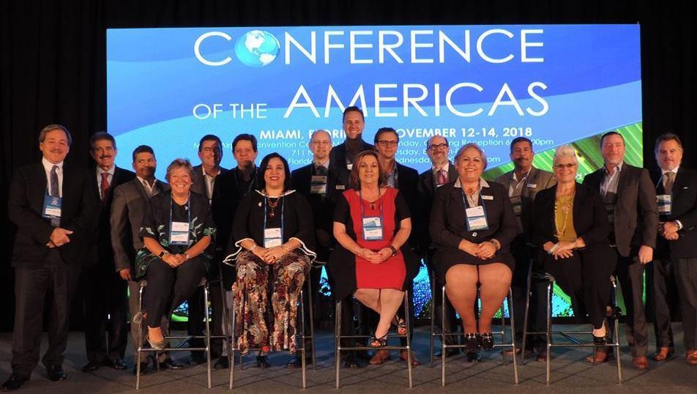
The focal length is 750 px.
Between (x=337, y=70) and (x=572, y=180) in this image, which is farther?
(x=337, y=70)

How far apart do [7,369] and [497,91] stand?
14.1ft

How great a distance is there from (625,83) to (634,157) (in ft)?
2.07

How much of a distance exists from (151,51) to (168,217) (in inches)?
89.6

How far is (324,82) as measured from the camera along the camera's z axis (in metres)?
6.38

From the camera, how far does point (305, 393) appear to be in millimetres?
4148

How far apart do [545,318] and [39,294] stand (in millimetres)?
3272

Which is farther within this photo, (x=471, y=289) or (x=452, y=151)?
(x=452, y=151)

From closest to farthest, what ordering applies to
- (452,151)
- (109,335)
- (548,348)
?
1. (548,348)
2. (109,335)
3. (452,151)

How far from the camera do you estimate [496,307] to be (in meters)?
4.52

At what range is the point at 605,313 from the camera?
452 centimetres

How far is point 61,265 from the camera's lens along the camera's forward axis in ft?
14.9

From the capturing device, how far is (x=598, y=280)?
452cm

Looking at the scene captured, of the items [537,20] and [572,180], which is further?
[537,20]

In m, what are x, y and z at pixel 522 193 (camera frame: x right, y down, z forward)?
(1.21, -0.02, 5.23)

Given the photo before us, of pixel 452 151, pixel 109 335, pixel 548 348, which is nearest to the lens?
pixel 548 348

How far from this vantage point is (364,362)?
4934mm

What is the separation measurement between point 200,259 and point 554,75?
3.50 m

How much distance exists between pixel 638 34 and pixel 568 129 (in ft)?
3.31

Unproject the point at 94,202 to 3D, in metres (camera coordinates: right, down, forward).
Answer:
(-1.58, 0.03, 4.68)

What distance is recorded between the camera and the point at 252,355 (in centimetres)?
525

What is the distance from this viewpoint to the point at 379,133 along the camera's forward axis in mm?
5062

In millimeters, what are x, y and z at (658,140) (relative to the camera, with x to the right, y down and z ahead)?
(2052, -371, 4992)
